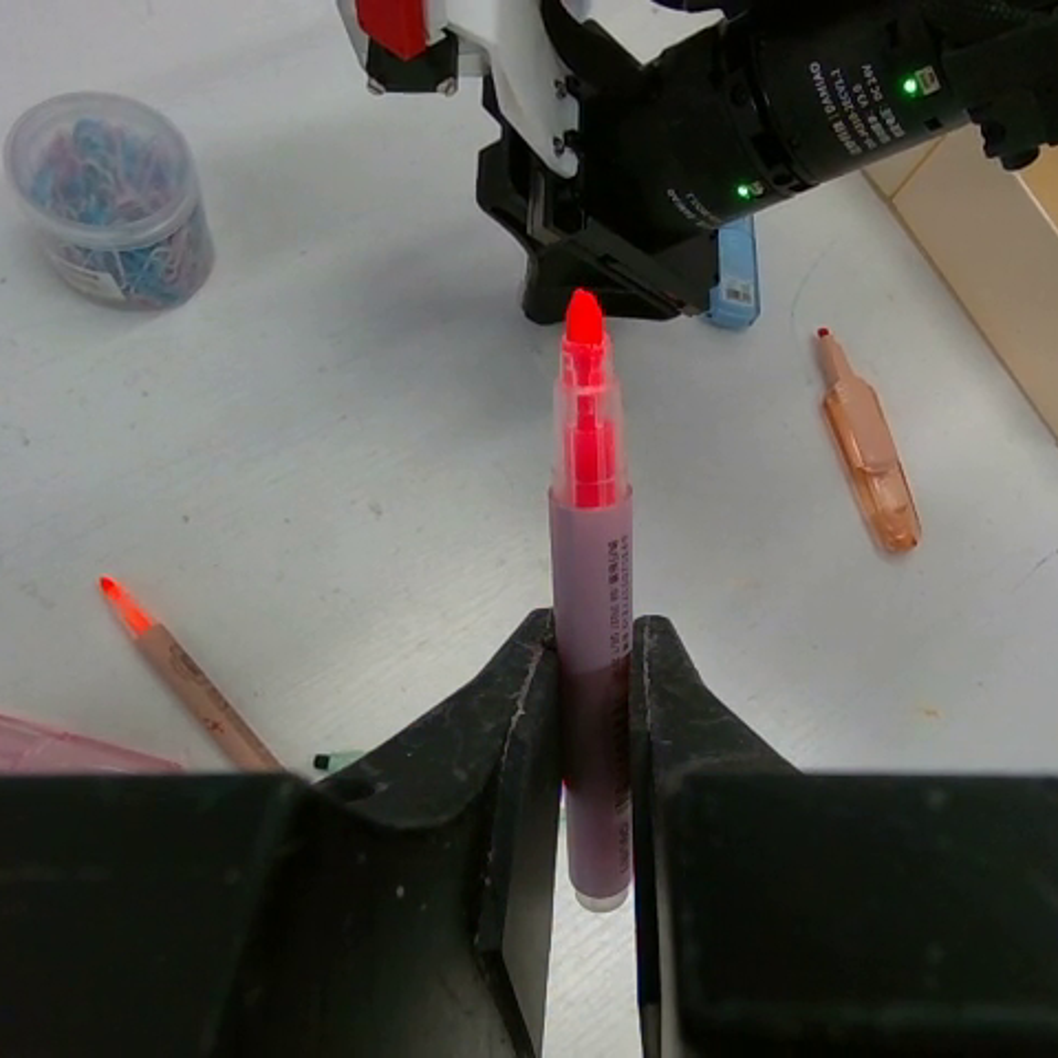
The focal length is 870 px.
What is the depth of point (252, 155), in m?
0.375
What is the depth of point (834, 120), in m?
0.242
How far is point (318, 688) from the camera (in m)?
0.319
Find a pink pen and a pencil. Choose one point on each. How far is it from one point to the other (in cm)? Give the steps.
Pink pen: pixel (589, 497), depth ≈ 10.9 cm
Pencil: pixel (173, 662), depth ≈ 30.3 cm
Difference in the image plane ≈ 16.4 cm
Depth difference = 30.3 - 10.9 = 19.4 cm
Distance = √(difference in the image plane² + depth difference²) = √(16.4² + 19.4²) = 25.4 cm
